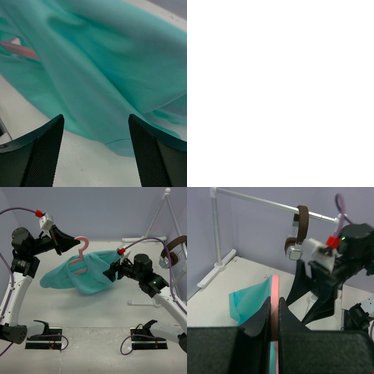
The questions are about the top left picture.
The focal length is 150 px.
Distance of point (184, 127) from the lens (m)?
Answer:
0.395 m
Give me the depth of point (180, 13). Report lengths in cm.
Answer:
55.0 cm
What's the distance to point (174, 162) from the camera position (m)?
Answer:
0.062 m
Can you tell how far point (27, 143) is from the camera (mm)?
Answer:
80 mm
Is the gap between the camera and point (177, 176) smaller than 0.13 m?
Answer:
Yes
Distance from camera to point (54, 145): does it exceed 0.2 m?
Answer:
No
